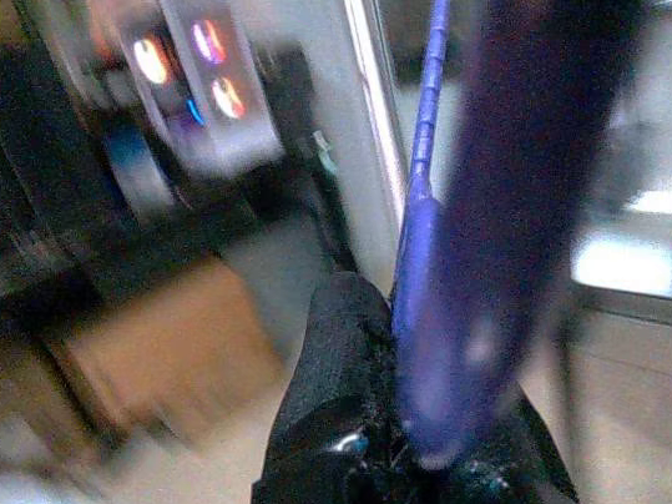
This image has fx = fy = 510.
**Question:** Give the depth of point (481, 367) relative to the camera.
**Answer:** About 6.3 centimeters.

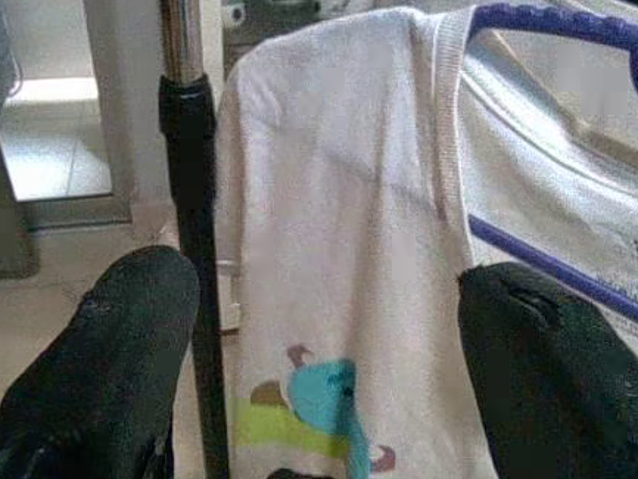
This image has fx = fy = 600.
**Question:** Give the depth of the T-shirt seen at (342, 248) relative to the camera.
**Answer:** About 34.4 centimeters.

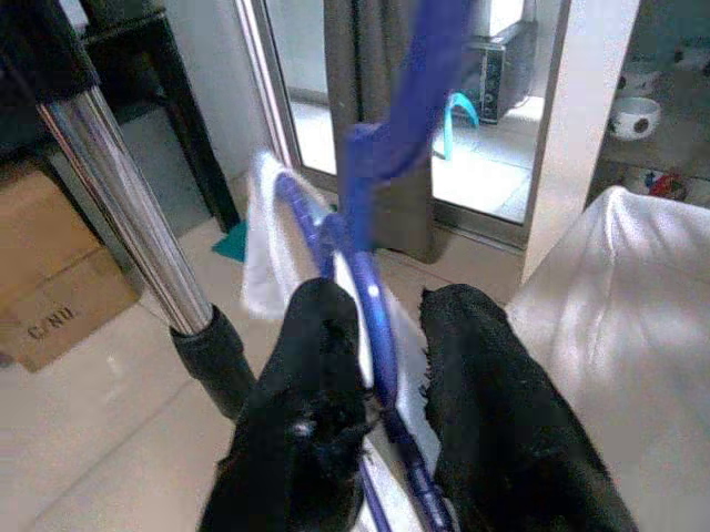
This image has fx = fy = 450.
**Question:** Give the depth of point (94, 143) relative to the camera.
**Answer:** About 15.4 centimeters.

